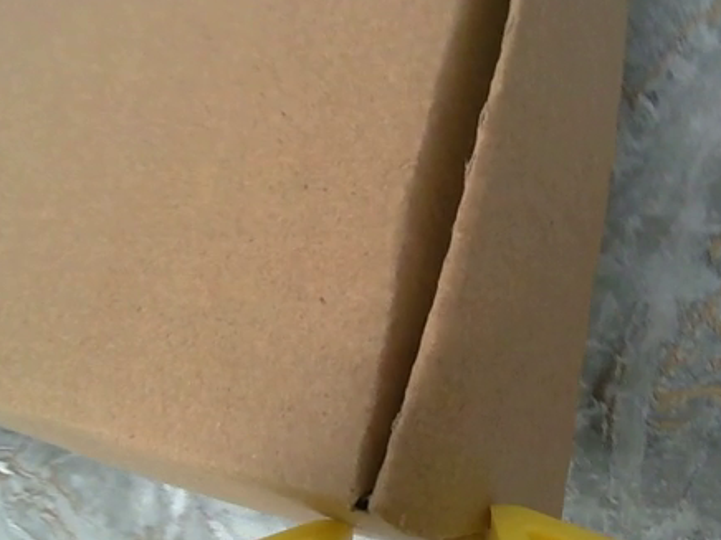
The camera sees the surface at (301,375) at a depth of 3 inches.
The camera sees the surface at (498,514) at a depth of 3 inches.
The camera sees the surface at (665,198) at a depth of 6 inches.
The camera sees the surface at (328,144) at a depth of 4 inches.
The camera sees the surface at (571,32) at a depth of 4 inches.
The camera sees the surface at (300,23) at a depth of 4 inches.
